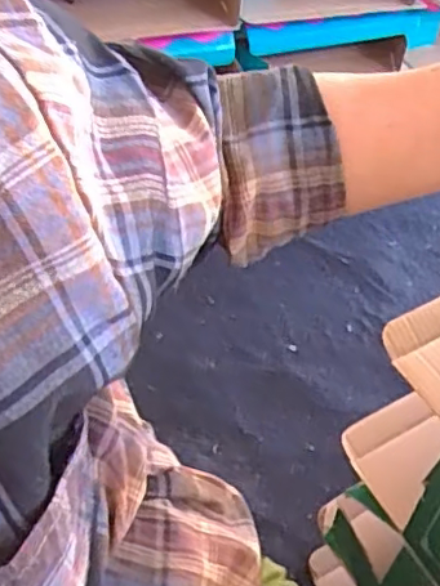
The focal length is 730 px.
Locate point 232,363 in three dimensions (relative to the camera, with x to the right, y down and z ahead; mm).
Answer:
(18, 97, 1030)

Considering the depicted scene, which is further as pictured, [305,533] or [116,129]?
[305,533]

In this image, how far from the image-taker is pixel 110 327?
0.751 ft

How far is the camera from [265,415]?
0.981 m

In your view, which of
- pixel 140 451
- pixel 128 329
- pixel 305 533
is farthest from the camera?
pixel 305 533

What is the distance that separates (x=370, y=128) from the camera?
33.8 cm

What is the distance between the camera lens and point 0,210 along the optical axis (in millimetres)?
195

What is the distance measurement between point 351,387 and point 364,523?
32.5 centimetres

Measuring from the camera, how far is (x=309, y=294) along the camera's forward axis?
1112mm

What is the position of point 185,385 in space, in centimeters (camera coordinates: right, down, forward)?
(-4.6, 12.2, 99.3)

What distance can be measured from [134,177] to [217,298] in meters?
0.836

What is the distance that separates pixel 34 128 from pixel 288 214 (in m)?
0.186

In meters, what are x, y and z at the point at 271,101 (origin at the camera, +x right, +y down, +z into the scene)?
(0.025, -0.094, 0.348)

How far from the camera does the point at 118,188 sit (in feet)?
0.807

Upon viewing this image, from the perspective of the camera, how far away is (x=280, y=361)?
1.040 metres

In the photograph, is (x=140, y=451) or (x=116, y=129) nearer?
(x=116, y=129)

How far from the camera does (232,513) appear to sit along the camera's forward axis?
1.582 feet

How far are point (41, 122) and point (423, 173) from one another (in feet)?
0.695

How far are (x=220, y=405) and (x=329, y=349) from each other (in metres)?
0.185

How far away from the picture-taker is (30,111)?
0.200 metres

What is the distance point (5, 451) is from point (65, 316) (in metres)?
0.041

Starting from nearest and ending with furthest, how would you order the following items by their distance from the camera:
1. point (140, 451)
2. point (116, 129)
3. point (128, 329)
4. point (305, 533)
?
1. point (128, 329)
2. point (116, 129)
3. point (140, 451)
4. point (305, 533)
